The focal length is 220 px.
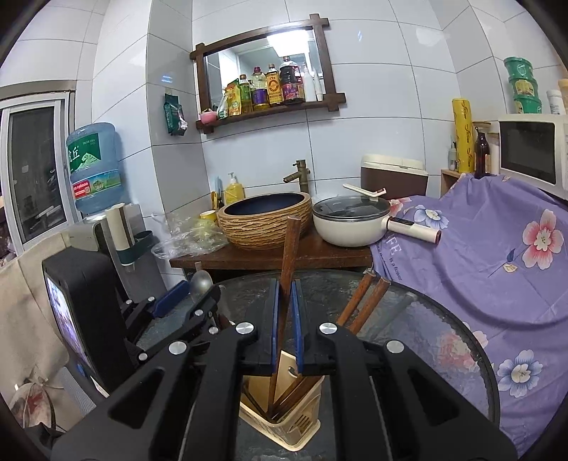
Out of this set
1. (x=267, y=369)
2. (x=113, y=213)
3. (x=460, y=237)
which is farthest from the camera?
(x=113, y=213)

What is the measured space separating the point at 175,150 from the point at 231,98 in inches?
14.51

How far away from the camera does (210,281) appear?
21.3 centimetres

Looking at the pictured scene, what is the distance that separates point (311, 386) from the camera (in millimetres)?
149

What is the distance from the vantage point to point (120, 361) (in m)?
0.072

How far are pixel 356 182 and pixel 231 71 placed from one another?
0.904 metres

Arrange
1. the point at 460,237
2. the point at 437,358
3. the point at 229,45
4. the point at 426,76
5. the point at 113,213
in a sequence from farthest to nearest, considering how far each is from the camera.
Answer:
the point at 229,45 > the point at 426,76 > the point at 113,213 > the point at 460,237 > the point at 437,358

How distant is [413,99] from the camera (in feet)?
2.664

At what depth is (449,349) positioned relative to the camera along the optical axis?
265 mm

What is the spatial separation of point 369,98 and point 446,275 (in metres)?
0.859

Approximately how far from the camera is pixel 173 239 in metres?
0.827

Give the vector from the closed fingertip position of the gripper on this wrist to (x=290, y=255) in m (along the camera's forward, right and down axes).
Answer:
(0.002, 0.003, -0.020)

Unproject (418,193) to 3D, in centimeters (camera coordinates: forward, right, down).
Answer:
(76.5, 54.8, -14.6)

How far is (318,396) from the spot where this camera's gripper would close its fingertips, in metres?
0.138

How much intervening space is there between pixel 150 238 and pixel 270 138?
0.745 meters

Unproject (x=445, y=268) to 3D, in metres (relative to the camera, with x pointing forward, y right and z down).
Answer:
(0.489, 0.460, 0.115)

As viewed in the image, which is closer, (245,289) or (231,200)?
(245,289)

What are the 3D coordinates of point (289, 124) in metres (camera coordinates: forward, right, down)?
(0.994, 0.028, -0.515)

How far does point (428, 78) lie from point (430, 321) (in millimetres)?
1142

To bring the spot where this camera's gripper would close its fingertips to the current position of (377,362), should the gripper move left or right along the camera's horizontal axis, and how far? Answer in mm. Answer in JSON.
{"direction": "right", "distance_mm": 31}

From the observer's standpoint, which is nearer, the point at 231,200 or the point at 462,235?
the point at 462,235

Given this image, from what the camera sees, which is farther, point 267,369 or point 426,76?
point 426,76

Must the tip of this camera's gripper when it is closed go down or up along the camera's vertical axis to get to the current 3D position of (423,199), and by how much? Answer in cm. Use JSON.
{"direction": "up", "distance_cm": 14.6}

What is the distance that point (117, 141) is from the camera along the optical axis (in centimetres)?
75.5

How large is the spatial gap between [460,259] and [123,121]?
1406 millimetres

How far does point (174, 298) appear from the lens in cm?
19.3

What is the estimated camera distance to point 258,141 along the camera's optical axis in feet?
3.455
